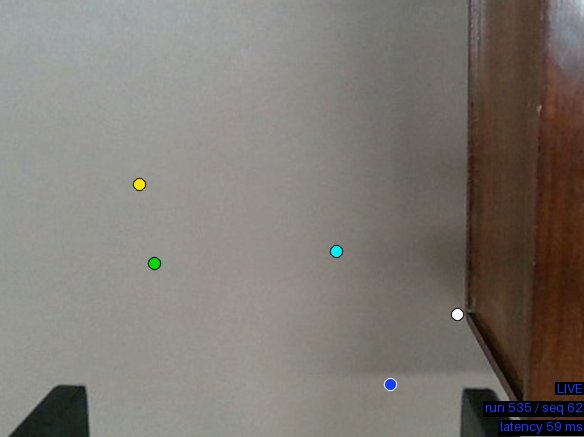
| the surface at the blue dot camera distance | 68.6 cm |
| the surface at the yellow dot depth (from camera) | 64.9 cm |
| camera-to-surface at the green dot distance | 66.8 cm |
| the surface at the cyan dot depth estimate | 65.4 cm |
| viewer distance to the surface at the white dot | 66.2 cm |
